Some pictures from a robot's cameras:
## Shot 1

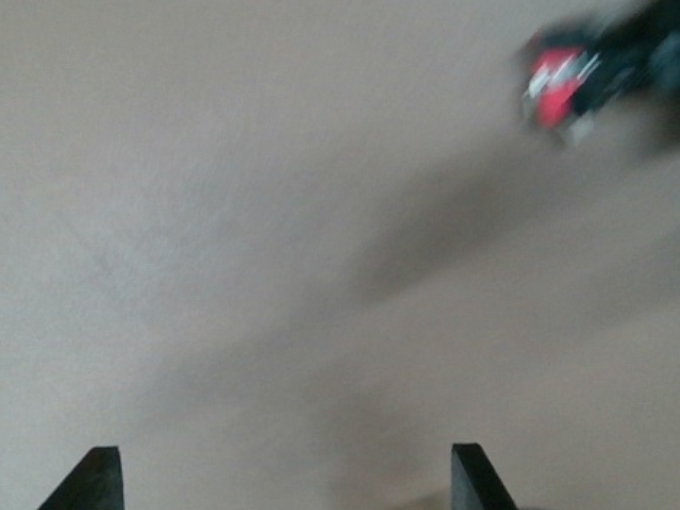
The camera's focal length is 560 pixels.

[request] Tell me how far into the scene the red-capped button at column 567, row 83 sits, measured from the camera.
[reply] 16.8cm
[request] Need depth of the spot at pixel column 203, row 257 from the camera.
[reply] 23.2cm
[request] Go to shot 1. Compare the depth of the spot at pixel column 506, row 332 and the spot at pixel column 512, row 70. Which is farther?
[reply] the spot at pixel column 506, row 332
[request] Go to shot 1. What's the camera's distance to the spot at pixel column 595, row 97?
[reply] 16.7cm
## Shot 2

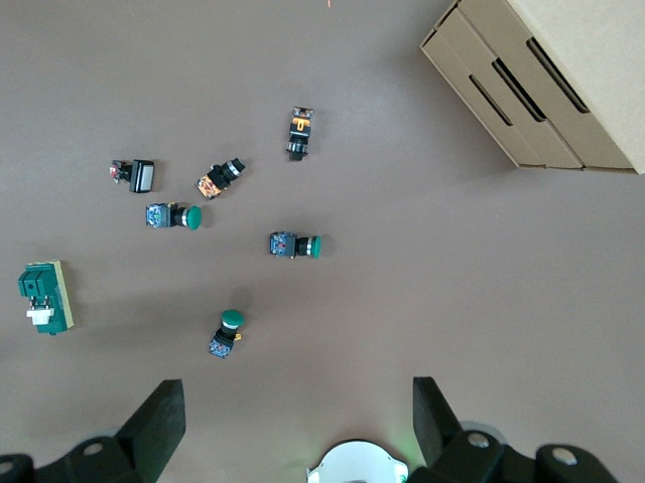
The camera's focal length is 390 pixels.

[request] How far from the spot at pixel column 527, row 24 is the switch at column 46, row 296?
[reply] 75.1cm
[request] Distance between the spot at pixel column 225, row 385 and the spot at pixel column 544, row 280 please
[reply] 58.5cm
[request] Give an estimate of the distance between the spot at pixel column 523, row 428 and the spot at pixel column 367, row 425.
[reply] 28.7cm
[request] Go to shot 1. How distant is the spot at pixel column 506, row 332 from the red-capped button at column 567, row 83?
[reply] 9.4cm
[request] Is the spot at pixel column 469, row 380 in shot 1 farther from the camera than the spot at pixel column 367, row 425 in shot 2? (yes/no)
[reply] no
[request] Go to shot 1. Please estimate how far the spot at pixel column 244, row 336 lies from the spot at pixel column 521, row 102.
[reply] 14.3cm
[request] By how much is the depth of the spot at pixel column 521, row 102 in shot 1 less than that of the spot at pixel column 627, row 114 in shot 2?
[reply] 16.6cm
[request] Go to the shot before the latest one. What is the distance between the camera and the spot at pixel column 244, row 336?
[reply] 24.0cm
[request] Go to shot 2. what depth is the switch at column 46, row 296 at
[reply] 63.1cm
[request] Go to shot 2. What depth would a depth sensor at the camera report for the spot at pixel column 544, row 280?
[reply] 64.8cm
